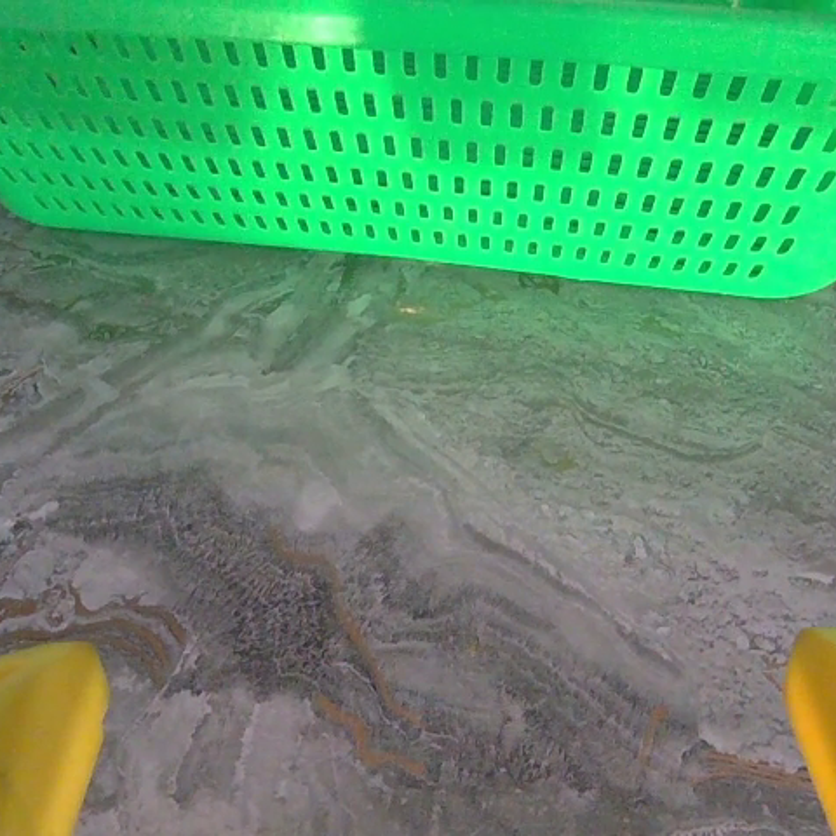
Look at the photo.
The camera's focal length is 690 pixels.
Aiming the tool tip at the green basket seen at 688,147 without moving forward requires 0.06 m right and 0.06 m up.
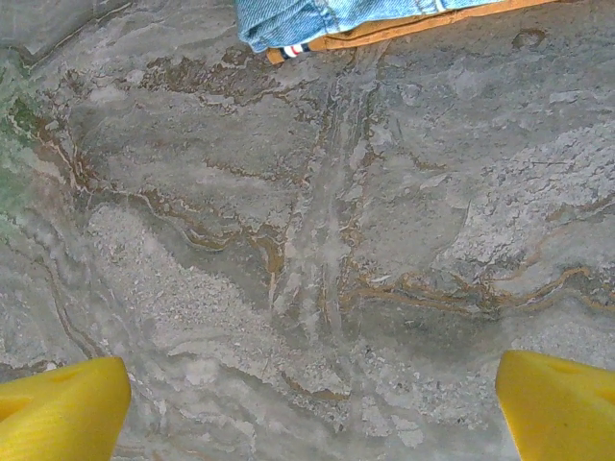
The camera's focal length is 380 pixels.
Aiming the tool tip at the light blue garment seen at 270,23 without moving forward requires 0.02 m left and 0.09 m up.
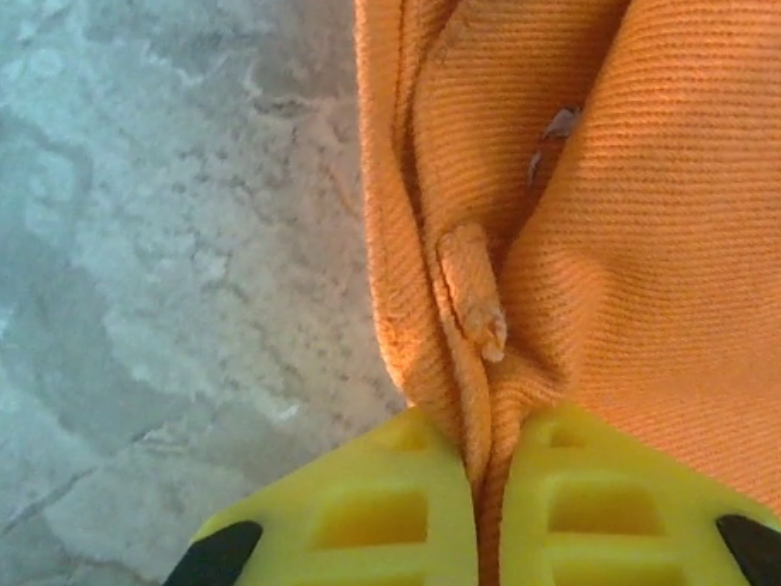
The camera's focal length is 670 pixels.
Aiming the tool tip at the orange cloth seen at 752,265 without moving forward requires 0.04 m right and 0.02 m up.
